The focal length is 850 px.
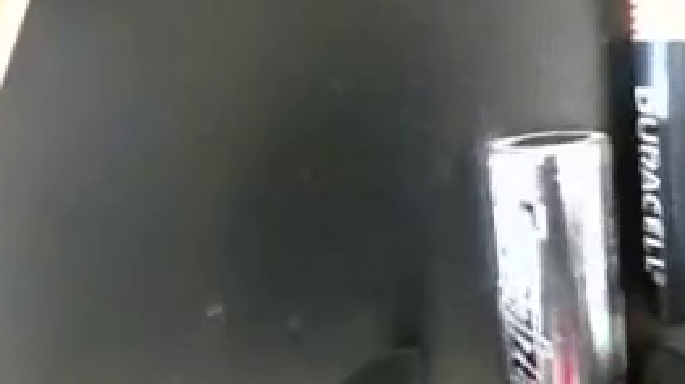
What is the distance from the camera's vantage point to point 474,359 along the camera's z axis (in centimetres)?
10.7

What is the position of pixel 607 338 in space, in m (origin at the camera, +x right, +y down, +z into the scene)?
(0.031, 0.017, 0.097)

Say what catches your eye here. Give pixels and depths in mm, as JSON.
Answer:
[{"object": "silvery battery", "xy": [550, 382], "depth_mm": 98}]

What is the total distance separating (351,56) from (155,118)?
0.081 ft

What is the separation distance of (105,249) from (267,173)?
2.3 cm

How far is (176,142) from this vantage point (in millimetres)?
105

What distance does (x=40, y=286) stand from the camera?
0.110m

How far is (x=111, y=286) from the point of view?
0.109 meters

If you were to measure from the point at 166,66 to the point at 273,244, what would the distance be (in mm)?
25

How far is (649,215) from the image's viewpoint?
0.311ft

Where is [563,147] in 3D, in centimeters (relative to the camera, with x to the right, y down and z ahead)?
(2.4, -0.5, 9.2)

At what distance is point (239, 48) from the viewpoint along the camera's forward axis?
10.2 cm

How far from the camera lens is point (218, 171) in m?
0.105

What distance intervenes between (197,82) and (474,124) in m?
0.033

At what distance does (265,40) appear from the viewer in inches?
4.00
